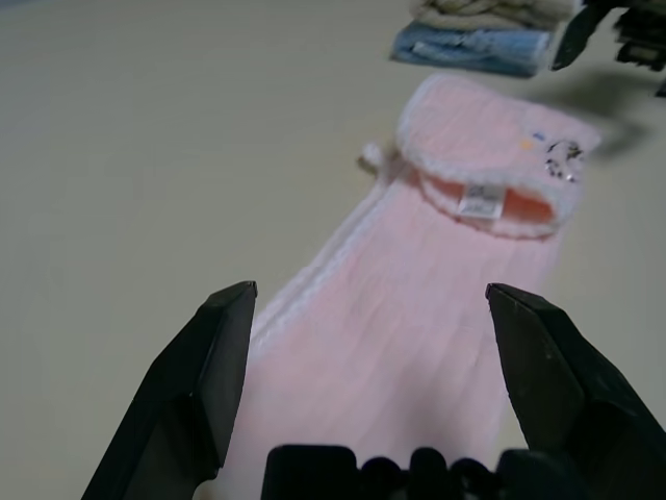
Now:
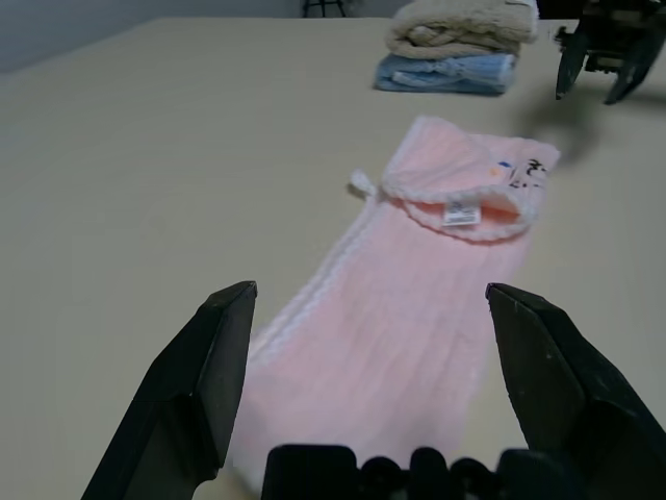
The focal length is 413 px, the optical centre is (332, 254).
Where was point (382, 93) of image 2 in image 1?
[400, 65]
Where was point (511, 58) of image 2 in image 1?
[547, 37]
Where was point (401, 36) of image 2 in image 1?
[427, 2]
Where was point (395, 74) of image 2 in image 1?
[417, 44]
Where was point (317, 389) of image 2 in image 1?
[314, 391]
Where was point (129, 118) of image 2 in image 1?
[121, 67]
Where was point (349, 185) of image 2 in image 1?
[359, 159]
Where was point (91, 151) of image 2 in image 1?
[75, 99]
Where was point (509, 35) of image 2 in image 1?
[547, 11]
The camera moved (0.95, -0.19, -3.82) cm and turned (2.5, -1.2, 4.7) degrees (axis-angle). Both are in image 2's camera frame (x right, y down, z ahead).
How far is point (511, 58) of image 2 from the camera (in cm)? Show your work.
Match in image 1: (547, 37)
Lens distortion: small
Without the rotation = (547, 37) rotated by (-2.5, 1.2, -4.7) degrees = (535, 40)
Disparity in x = 535 - 511 = 24 px
Pixels from centre = 535 - 332 = 203 px
Depth = (focal length * move right - pixels from centre * move ahead) / disparity = (413 * 0.95 - 203 * (-3.82)) / 24 = (392.35 - (-775.46)) / 24 = 1167.81 / 24 = 48.7 cm
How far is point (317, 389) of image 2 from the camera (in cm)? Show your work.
Match in image 1: (314, 391)
Lens distortion: small
Without the rotation = (314, 391) rotated by (-2.5, 1.2, -4.7) degrees = (335, 412)
Disparity in y = 412 - 389 = 23 px
Pixels from centre = 412 - 254 = 158 px
Depth = (focal length * move down - pixels from centre * move ahead) / disparity = (413 * (-0.19) - 158 * (-3.82)) / 23 = (-78.47 - (-603.56)) / 23 = 525.09 / 23 = 22.8 cm
